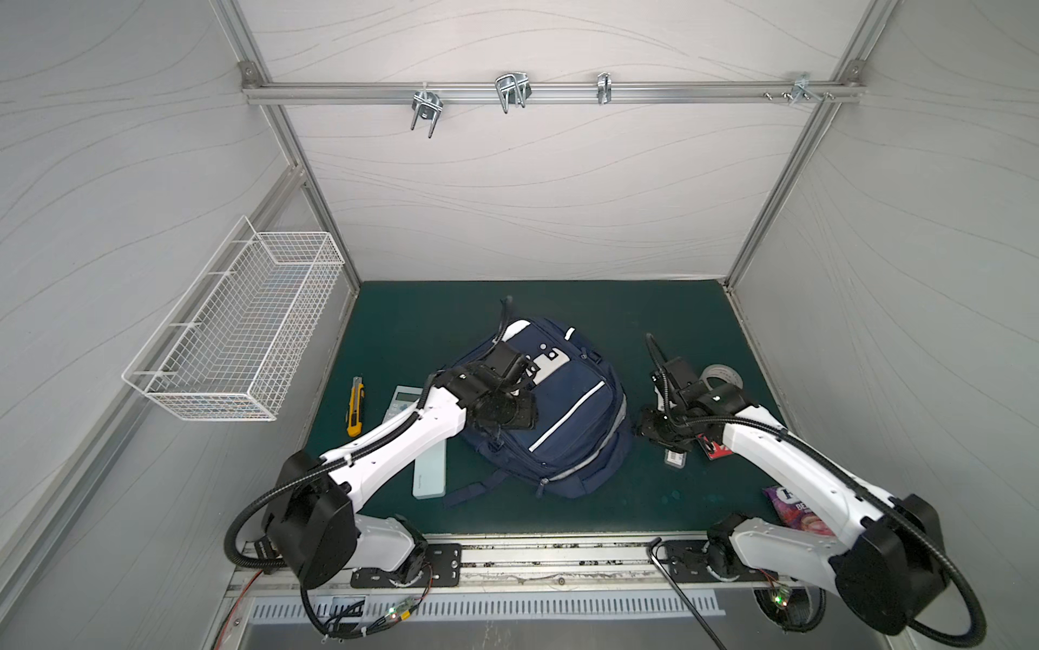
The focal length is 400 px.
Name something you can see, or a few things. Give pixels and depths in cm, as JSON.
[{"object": "white wire basket", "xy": [272, 290], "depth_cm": 78.0}, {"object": "mint green pencil case", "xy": [430, 476], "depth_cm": 83.9}, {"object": "green mat", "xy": [379, 313], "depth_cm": 120.2}]
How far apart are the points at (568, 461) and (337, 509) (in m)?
0.52
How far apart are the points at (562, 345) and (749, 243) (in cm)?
63.2
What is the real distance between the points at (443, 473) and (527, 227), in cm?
67.5
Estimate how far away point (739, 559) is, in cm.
64.3
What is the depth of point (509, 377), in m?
0.64
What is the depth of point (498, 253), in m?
1.17
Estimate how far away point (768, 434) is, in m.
0.52
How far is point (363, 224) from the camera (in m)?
1.10
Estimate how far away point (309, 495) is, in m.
0.47
